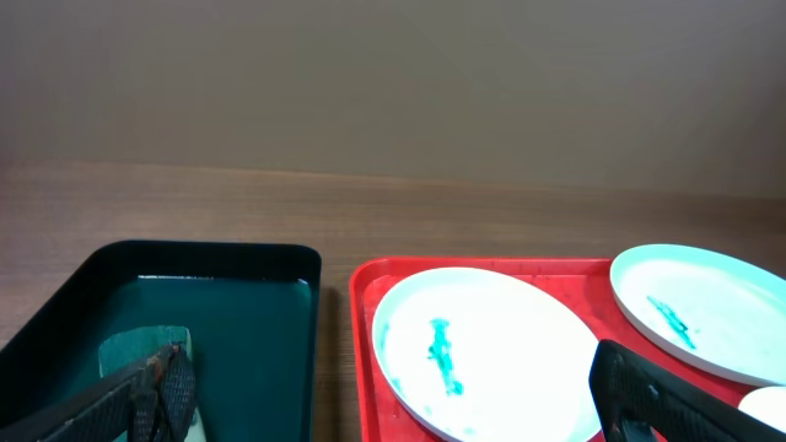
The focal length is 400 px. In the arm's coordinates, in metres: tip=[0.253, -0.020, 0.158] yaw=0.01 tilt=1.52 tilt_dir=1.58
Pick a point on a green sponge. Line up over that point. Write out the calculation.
Green sponge: pixel (129, 345)
Going straight down, the gripper lands: below the picture
Gap right in the picture ≈ -0.156 m
Gap up in the picture ≈ 0.118 m
Picture right, in the arm's axes = (cos(yaw), sin(yaw)) = (cos(0.01), sin(0.01)) = (1.000, 0.010)
Picture up, in the arm's axes = (-sin(yaw), cos(yaw)) = (-0.010, 1.000)
Move = gap right × picture right + gap up × picture up = -0.156 × (1.000, 0.010) + 0.118 × (-0.010, 1.000) = (-0.157, 0.116) m
Target = tip + move = (0.253, -0.020) + (-0.157, 0.116) = (0.096, 0.096) m
Distance to move = √((-0.157)² + 0.116²) = 0.195 m
Lined up already (within 0.02 m)? 0.195 ≥ 0.02, so no
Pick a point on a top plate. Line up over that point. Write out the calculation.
Top plate: pixel (700, 300)
Going straight down, the gripper lands: below the picture
Gap right in the picture ≈ 0.335 m
Gap up in the picture ≈ 0.250 m
Picture right, in the arm's axes = (cos(yaw), sin(yaw)) = (cos(0.01), sin(0.01)) = (1.000, 0.010)
Picture up, in the arm's axes = (-sin(yaw), cos(yaw)) = (-0.010, 1.000)
Move = gap right × picture right + gap up × picture up = 0.335 × (1.000, 0.010) + 0.250 × (-0.010, 1.000) = (0.333, 0.253) m
Target = tip + move = (0.253, -0.020) + (0.333, 0.253) = (0.586, 0.233) m
Distance to move = √(0.333² + 0.253²) = 0.418 m
Lined up already (within 0.02 m)? 0.418 ≥ 0.02, so no
